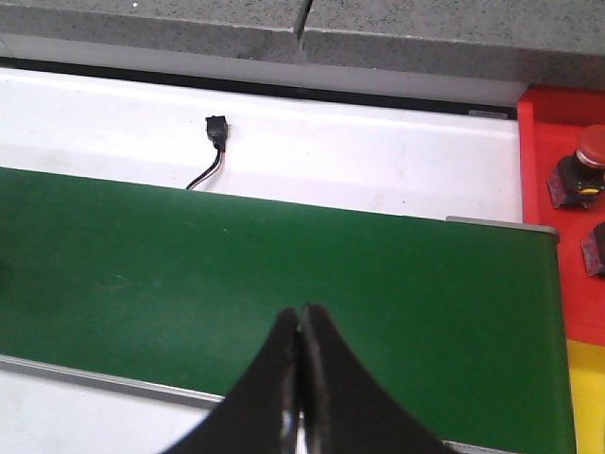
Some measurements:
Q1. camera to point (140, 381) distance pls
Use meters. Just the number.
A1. 0.300

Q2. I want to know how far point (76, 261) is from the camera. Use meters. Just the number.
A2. 0.347

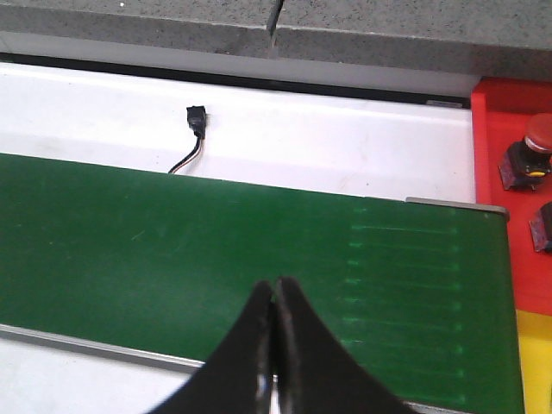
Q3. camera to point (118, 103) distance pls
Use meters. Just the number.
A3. 0.519

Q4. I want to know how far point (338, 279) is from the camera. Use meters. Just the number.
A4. 0.315

